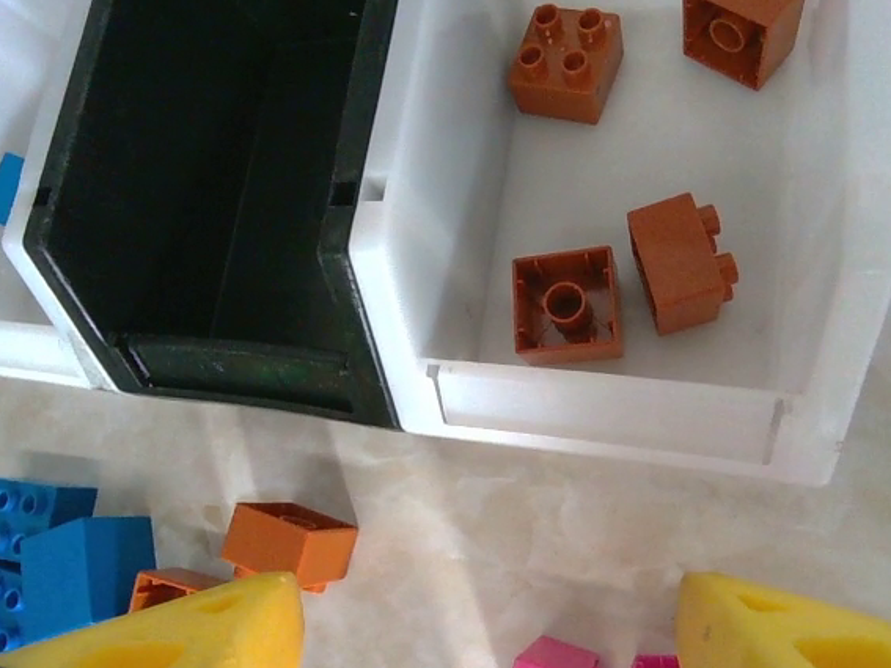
Counting only the direction the gripper points, the orange brick @ (568, 62) is ahead of the jaw tips by 168 millimetres.
To point right at the black bin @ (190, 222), I need to shift 118 millimetres to the left and 19 millimetres up.
The fingertips would come level with the blue brick @ (82, 565) after a forward move of 102 millimetres.
Measured sideways from the fingers, the position of the blue brick @ (82, 565) is 147 millimetres to the left.
